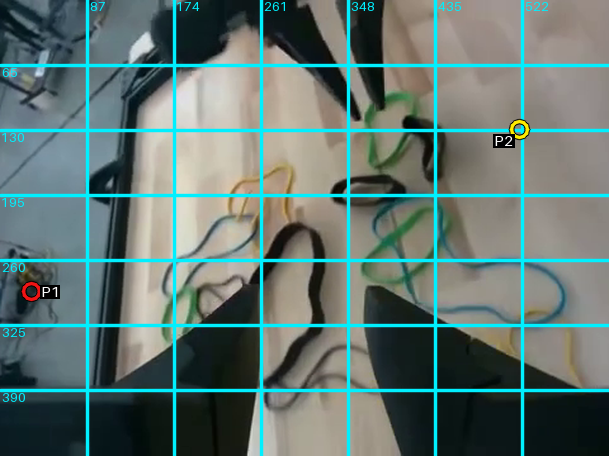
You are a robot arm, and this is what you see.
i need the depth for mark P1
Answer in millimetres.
2803
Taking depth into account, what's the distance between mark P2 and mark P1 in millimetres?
3330
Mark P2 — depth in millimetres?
282
